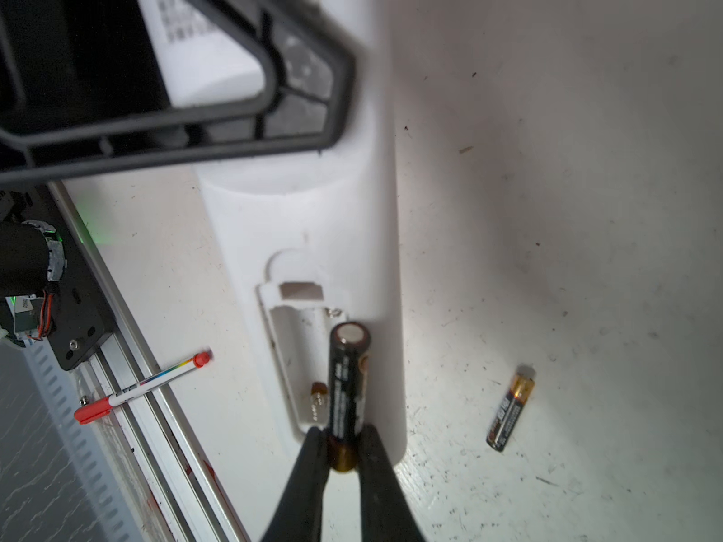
[request] Given the red-and-white pen near (141, 387) and the black battery near (347, 385), return the one closer to the camera. Reply in plain English.
[reply] Checking the red-and-white pen near (141, 387) against the black battery near (347, 385), the one with less depth is the black battery.
[request] Which lies at the greater depth: the white remote control near (333, 235) or the spot at pixel (209, 355)? Reply in plain English.
[reply] Of the white remote control near (333, 235) and the spot at pixel (209, 355), the one sitting further away is the spot at pixel (209, 355).
[request] What's the distance to the spot at pixel (494, 291) from the camera position? Roughly is fine. Reply in plain English.
[reply] From the lens, the spot at pixel (494, 291) is about 190 millimeters away.
